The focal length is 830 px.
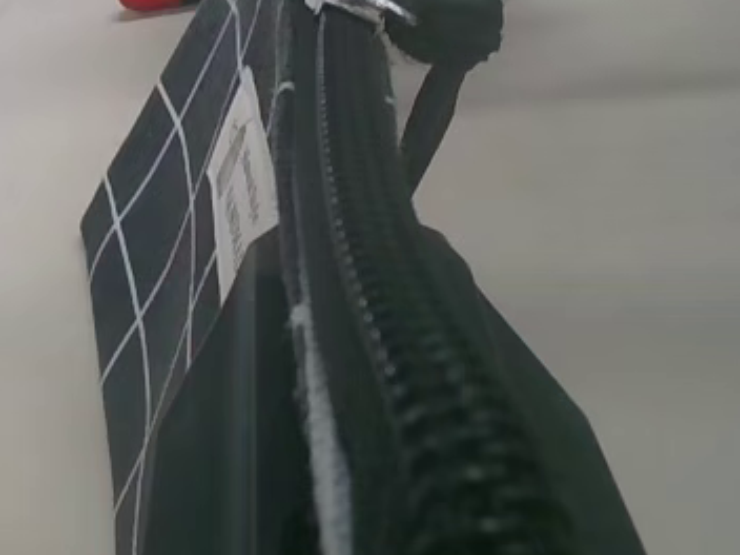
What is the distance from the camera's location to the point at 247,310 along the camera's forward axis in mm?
75

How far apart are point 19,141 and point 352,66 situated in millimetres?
282

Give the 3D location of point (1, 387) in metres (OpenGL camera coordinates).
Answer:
(-0.104, -0.032, -0.229)

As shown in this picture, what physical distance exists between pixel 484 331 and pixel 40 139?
301mm

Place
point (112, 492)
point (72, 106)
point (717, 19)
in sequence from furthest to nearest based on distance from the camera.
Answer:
point (72, 106), point (717, 19), point (112, 492)

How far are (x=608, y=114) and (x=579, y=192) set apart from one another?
0.03 m

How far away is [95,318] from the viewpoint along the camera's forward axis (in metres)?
0.23

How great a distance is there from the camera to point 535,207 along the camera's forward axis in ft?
0.72

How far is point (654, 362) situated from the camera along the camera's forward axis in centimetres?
18.0

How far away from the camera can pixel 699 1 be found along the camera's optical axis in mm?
262

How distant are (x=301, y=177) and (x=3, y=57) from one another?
0.38 meters

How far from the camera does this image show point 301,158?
81 mm

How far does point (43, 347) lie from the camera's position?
0.774 ft

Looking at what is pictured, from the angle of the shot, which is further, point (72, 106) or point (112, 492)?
point (72, 106)

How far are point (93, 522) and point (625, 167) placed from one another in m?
0.16

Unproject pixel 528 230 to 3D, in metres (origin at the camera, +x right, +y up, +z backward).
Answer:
(0.039, 0.012, -0.214)

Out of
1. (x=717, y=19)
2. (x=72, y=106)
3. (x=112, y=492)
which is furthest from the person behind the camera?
(x=72, y=106)

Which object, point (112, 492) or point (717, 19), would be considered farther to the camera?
point (717, 19)

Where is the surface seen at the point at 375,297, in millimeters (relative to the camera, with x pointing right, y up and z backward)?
(0, -1, -67)

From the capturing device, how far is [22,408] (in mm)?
221

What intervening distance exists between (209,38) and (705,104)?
132mm

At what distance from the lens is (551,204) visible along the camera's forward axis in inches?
8.58
